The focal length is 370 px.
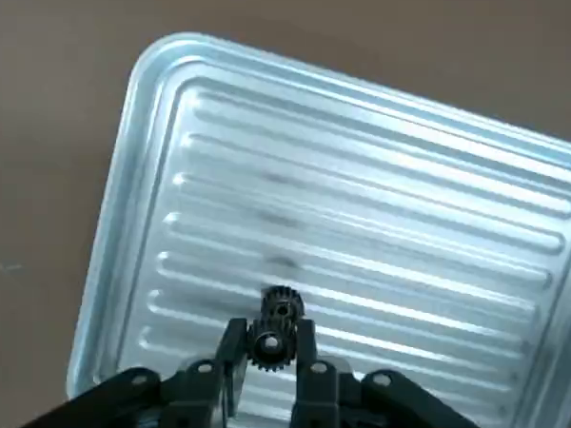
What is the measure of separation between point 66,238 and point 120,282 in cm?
3.6

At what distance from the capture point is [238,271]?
0.607ft

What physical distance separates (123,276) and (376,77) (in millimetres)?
158

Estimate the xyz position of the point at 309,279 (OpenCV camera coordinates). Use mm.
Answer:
(12, 33, 187)

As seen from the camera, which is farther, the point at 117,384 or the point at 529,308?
the point at 529,308

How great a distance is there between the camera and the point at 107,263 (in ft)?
0.57

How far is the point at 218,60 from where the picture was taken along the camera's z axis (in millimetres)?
170

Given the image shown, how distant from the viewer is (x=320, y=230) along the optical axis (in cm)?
18.5

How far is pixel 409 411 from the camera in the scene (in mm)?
89

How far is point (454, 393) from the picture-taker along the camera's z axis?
197 millimetres

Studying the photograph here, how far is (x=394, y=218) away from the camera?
0.19 metres

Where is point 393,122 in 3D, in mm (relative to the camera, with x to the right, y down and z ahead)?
(53, -45, 179)

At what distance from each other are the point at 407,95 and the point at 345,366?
13.5 centimetres

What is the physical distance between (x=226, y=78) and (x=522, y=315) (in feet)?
0.65

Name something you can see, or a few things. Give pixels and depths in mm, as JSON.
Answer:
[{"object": "gears", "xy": [274, 328], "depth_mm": 147}, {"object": "tray", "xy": [347, 233], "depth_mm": 186}]

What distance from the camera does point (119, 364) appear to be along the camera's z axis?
186mm

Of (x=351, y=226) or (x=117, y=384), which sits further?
(x=351, y=226)
